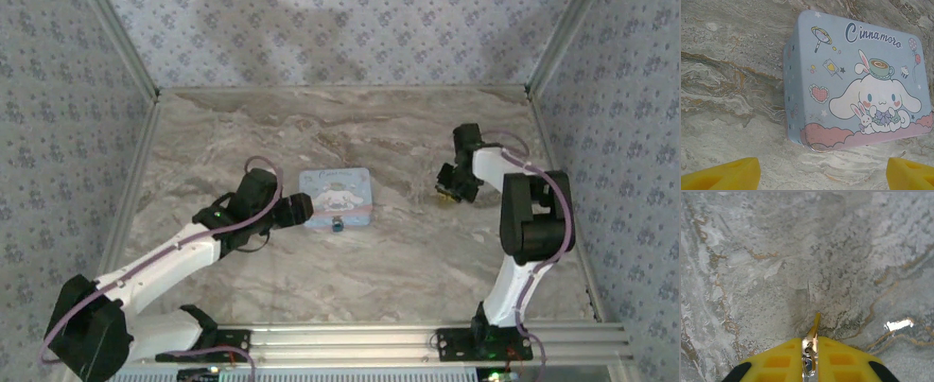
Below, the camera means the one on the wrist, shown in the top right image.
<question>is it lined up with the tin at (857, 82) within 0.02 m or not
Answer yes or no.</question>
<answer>No.</answer>
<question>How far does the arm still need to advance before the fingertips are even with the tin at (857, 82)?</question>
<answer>About 92 mm.</answer>
